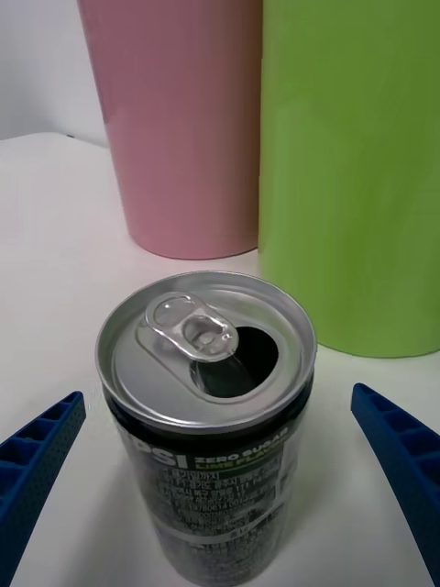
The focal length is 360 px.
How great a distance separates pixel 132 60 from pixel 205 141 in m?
0.066

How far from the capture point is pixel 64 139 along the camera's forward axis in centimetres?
64.8

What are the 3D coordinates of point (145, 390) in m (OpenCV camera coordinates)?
(-0.015, 0.020, 0.076)

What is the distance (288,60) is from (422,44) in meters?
0.054

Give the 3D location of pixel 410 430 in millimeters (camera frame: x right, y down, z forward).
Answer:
(61, 42, 112)

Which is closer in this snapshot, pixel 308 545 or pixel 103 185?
pixel 308 545

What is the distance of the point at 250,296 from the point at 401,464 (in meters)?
0.065

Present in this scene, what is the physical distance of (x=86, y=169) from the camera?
512 millimetres

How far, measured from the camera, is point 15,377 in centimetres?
21.0

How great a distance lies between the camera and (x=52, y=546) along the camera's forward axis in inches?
5.53

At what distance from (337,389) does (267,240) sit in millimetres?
97

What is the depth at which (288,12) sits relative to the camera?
0.482ft

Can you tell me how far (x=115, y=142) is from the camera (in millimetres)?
276

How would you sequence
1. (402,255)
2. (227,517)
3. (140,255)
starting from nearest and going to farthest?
1. (227,517)
2. (402,255)
3. (140,255)

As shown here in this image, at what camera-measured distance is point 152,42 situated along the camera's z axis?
213 mm

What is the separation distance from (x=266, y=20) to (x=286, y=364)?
16.6 centimetres

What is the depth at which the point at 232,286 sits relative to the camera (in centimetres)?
10.2

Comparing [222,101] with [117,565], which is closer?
[117,565]

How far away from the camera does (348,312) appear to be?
0.660 feet

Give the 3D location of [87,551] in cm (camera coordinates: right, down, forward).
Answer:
(-5.0, 10.0, 13.9)

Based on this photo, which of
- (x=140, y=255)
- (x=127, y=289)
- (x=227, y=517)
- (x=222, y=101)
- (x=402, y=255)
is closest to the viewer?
(x=227, y=517)

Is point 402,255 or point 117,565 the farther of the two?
point 402,255

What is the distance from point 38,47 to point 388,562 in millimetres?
776
